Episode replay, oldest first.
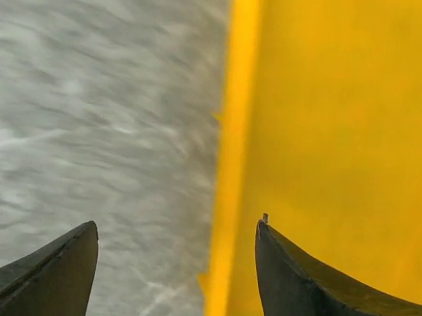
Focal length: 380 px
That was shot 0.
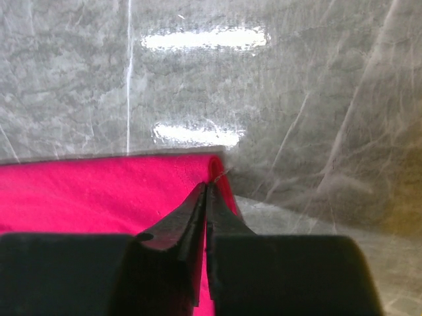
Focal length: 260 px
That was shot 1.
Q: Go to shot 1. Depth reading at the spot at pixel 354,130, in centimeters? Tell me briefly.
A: Roughly 11.0 cm from the viewpoint.
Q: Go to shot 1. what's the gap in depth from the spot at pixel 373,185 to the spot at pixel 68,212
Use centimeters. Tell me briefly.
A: Around 11.9 cm, I think.
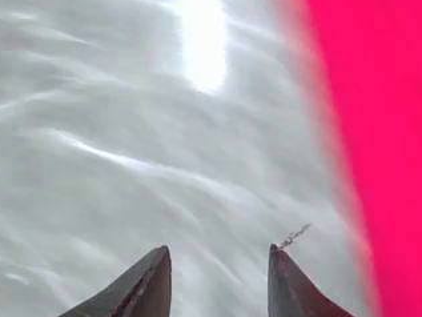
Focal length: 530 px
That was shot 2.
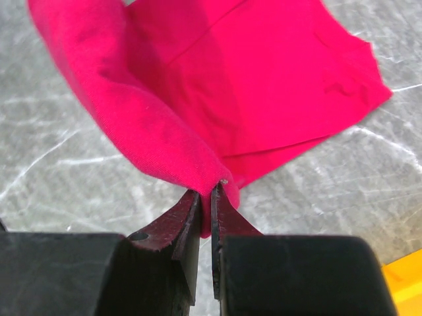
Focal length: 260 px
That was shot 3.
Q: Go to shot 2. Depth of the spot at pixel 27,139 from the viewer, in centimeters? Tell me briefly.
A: Looks like 28.4 cm.
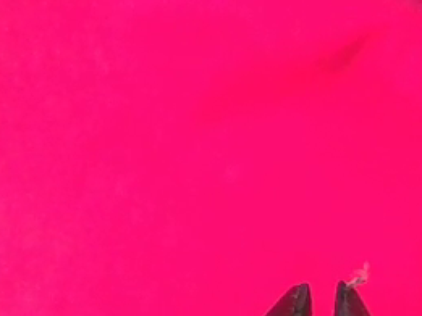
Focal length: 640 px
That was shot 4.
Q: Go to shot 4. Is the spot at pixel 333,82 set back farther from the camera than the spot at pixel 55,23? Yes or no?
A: No
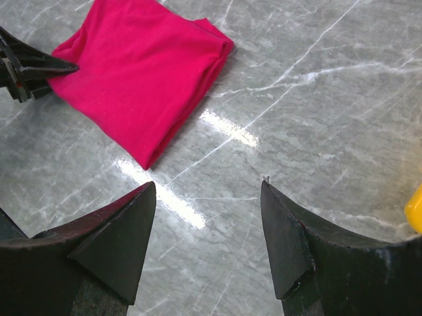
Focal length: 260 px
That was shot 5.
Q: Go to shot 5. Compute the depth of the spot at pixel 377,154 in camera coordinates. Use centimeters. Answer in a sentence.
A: It's about 29.7 cm away.
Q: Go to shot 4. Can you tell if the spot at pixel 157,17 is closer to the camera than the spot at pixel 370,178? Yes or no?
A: No
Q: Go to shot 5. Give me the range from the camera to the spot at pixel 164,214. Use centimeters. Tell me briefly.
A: Roughly 36.0 cm from the viewpoint.
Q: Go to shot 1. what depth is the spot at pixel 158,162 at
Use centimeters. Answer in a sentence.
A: The depth is 16.2 cm.
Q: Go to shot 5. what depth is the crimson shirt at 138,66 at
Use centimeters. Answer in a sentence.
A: The crimson shirt at 138,66 sits about 37.8 cm away.
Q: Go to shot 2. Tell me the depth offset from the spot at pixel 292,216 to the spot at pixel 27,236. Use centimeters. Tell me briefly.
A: Approximately 4.2 cm.
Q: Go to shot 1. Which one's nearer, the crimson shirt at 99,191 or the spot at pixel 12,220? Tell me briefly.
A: Closer: the crimson shirt at 99,191
